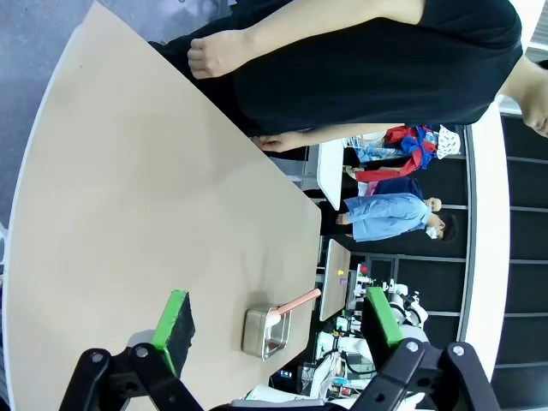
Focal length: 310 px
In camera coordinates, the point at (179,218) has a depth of 447 mm.
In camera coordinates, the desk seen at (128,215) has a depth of 353 mm.
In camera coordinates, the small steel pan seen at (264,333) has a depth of 630 mm.
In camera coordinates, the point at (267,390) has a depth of 1079 mm.
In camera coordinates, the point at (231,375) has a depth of 614 mm.
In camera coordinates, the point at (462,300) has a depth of 3772 mm.
